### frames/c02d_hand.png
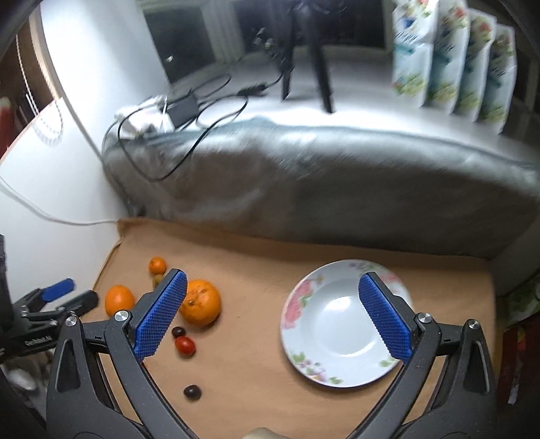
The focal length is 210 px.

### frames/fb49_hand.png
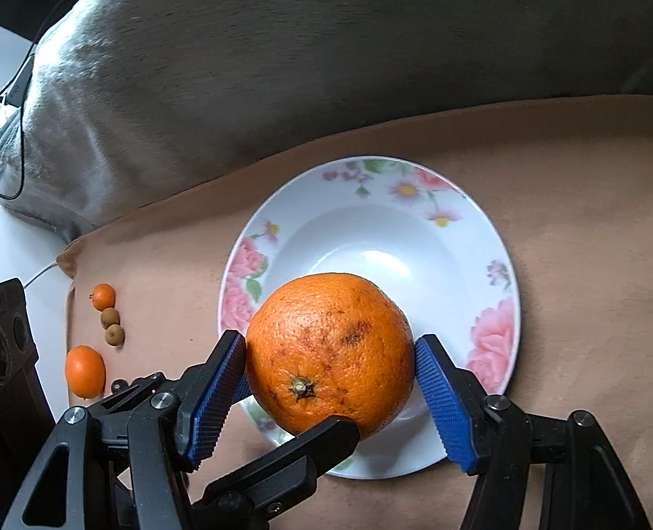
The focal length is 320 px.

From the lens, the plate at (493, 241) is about 5.2 inches away.
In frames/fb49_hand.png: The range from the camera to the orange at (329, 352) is 4.0 inches.
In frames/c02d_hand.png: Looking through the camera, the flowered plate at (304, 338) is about 9.3 inches away.
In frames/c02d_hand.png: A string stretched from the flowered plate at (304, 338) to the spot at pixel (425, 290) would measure 7.8 inches.
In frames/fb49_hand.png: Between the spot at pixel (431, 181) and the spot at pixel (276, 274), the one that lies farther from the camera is the spot at pixel (276, 274).
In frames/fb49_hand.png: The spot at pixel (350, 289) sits 4.5 inches from the camera.
